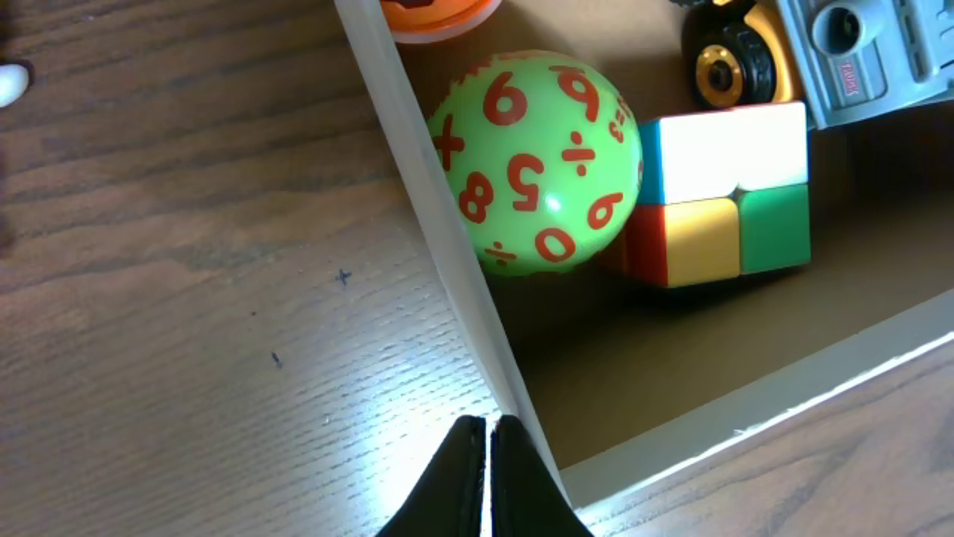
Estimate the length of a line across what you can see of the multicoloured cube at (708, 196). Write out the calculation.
Real span ≈ 4.8 cm
Opposite edges: (700, 114), (716, 279)
Apparent span = sqrt((716 - 700)^2 + (279 - 114)^2) = 166 px
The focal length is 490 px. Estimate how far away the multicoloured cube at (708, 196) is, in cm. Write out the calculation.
Depth = focal length * real span / apparent span = 490 * 4.8 / 166 = 14.2 cm
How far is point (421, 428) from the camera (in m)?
0.19
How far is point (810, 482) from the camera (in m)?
0.23
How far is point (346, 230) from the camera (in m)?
0.17
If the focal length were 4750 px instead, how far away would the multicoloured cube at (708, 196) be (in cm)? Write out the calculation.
Depth = focal length * real span / apparent span = 4750 * 4.8 / 166 = 137.3 cm
